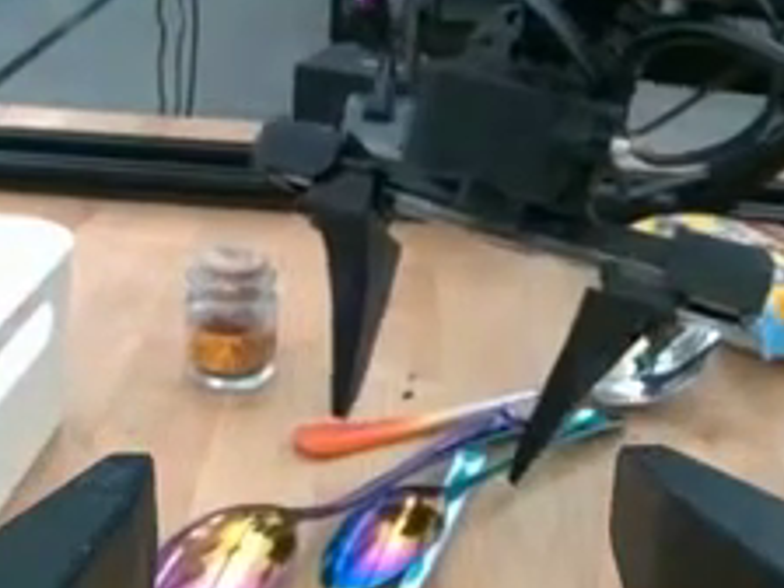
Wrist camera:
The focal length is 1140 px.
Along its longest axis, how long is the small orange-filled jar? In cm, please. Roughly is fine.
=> 6 cm
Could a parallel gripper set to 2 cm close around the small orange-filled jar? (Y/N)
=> N
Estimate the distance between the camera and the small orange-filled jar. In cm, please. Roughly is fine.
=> 49 cm
